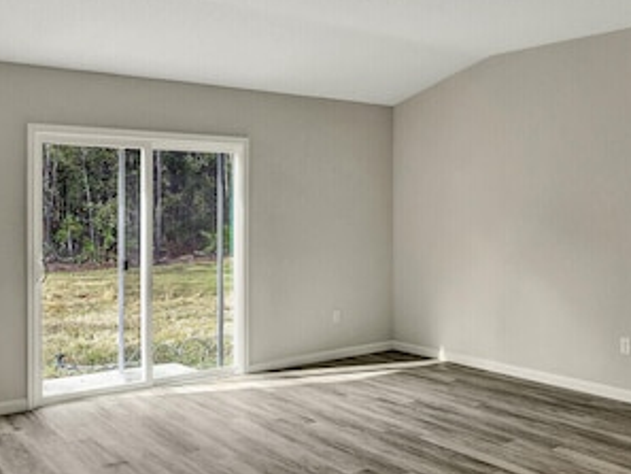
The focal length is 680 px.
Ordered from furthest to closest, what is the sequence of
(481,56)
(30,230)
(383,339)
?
1. (383,339)
2. (481,56)
3. (30,230)

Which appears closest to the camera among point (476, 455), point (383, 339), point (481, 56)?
point (476, 455)

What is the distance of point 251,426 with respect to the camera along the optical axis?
15.1 ft

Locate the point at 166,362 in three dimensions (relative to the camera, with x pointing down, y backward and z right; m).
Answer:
(1.04, -5.70, -1.25)

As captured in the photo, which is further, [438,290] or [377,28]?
[438,290]

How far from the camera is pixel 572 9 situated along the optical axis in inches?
184

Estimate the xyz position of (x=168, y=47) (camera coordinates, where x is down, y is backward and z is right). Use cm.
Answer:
(-137, -487, -107)

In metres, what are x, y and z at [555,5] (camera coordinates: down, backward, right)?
(-1.54, -4.58, 1.59)

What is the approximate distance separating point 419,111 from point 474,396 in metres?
2.84

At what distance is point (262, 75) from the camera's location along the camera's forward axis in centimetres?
573

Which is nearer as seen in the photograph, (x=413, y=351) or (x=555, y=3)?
(x=555, y=3)

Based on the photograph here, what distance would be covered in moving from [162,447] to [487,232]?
344 cm

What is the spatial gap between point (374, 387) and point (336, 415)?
0.83 metres

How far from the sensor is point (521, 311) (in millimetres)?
5927

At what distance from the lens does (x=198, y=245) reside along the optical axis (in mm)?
5811

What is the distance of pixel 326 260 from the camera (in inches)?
260

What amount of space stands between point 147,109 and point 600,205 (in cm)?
363

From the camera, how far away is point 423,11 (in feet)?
15.2

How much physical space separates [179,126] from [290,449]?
2816 mm

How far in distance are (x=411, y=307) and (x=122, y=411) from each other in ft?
10.4

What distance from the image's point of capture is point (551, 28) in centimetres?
516

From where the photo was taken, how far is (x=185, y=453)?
406cm

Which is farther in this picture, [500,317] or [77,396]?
[500,317]
